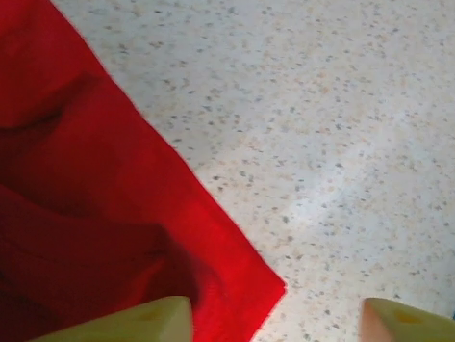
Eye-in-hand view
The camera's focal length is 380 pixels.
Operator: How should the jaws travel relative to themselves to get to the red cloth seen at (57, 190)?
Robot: left by 7.5 cm, up by 1.2 cm, forward by 4.3 cm
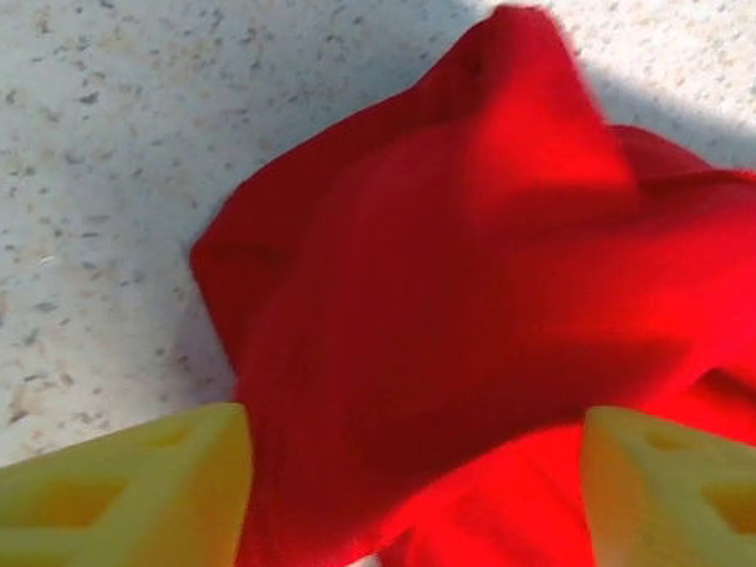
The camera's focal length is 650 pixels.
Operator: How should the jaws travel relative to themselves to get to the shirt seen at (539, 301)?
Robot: right by 2.2 cm, up by 0.6 cm, forward by 2.6 cm
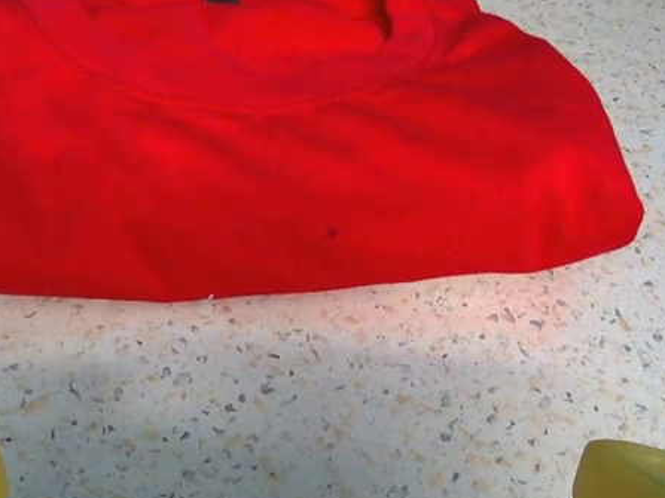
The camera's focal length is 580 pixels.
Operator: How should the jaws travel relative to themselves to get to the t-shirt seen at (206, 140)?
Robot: left by 2.7 cm, up by 2.2 cm, forward by 11.5 cm
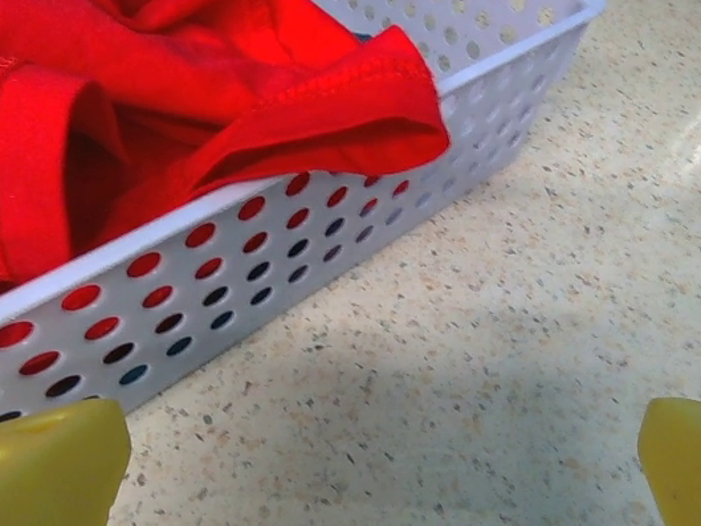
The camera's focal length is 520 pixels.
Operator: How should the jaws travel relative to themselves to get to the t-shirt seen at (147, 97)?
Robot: left by 7.0 cm, up by 4.0 cm, forward by 8.8 cm
